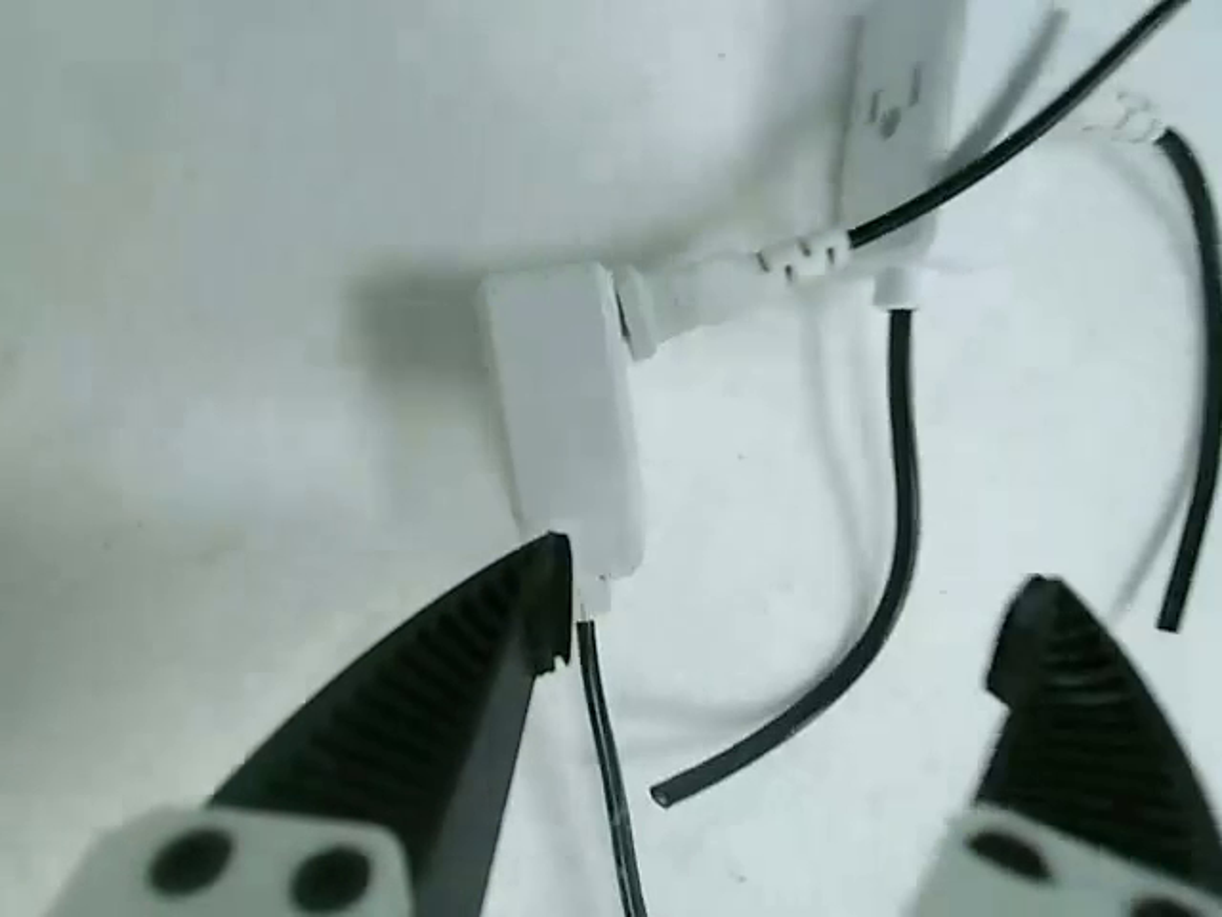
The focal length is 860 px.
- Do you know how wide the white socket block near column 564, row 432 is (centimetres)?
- 2.5 cm, roughly.
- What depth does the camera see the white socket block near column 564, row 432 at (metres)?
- That's 0.160 m.
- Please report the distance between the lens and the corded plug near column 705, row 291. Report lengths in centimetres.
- 16.5 cm.
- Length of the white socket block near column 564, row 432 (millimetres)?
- Maybe 66 mm.
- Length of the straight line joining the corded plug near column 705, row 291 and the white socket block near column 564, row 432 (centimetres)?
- Around 3.8 cm.
